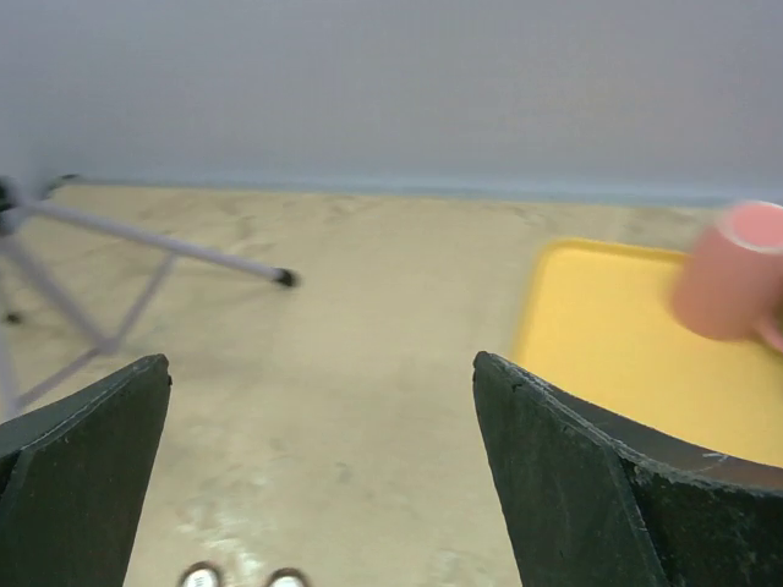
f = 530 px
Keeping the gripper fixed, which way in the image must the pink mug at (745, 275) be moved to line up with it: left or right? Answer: left
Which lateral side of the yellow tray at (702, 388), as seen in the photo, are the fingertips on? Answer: left
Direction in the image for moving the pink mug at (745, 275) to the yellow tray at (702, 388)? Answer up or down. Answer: down
